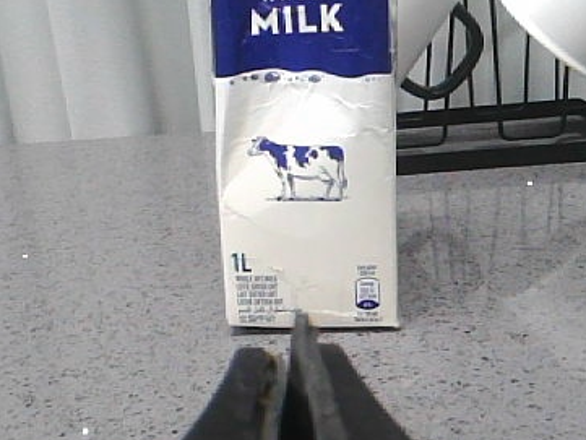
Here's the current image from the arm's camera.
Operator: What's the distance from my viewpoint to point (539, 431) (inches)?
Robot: About 10.8 inches.
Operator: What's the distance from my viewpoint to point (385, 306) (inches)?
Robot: About 13.4 inches.
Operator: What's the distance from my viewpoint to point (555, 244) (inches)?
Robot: About 16.8 inches.
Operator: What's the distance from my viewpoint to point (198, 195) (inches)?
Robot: About 21.6 inches.
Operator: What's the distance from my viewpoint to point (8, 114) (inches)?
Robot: About 29.0 inches.
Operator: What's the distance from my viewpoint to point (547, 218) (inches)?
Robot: About 18.3 inches.
